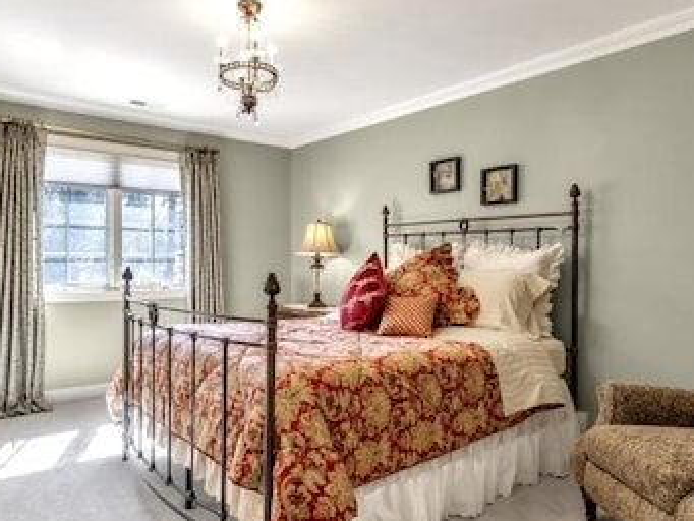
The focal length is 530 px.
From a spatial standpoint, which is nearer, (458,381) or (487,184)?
(458,381)

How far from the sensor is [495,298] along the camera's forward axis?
131 inches

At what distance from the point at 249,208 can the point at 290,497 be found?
3908 mm

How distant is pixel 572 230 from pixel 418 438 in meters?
1.81

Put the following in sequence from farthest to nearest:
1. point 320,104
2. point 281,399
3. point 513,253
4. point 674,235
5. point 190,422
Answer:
point 320,104
point 513,253
point 674,235
point 190,422
point 281,399

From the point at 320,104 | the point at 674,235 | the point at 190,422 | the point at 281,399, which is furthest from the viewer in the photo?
the point at 320,104

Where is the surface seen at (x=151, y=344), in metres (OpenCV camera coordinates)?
(-1.06, 0.46, 2.79)

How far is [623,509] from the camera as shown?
2239 mm

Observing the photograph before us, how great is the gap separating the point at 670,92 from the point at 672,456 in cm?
200

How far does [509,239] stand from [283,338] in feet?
6.04

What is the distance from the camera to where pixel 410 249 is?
4.09 m

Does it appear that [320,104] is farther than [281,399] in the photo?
Yes

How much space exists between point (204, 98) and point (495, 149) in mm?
2253

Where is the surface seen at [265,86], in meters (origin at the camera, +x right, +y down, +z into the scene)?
(-0.43, -0.88, 2.70)

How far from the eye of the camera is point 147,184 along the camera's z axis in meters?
4.72

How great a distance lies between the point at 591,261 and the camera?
340 centimetres

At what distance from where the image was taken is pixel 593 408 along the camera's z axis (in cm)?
339

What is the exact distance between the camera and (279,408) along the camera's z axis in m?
1.94

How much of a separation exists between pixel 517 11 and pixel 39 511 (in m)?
3.46

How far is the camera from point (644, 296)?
3168 millimetres

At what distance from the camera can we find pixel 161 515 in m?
2.42

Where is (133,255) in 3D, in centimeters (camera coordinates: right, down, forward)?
(-194, -4, 465)

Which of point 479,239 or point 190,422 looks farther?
point 479,239
